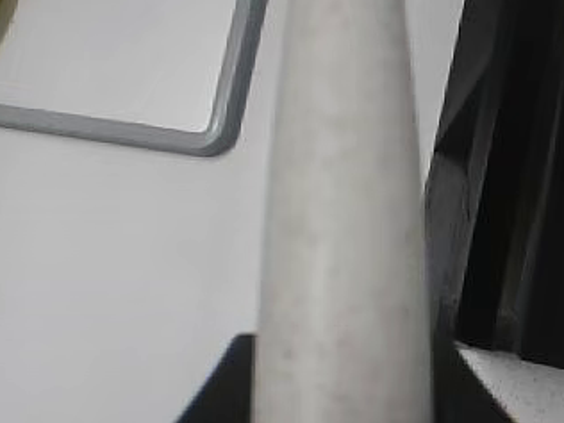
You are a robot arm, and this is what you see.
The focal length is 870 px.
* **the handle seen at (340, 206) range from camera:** 3.7 in
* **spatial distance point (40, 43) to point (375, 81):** 13.0 in
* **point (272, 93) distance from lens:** 14.8 in
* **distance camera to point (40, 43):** 15.8 in
